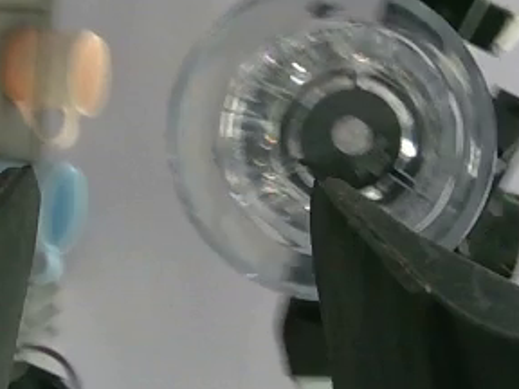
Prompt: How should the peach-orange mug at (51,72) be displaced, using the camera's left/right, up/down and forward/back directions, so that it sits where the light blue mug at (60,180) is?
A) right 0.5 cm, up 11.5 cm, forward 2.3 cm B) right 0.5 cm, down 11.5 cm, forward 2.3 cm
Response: B

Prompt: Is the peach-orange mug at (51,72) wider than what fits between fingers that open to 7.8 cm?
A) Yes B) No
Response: A

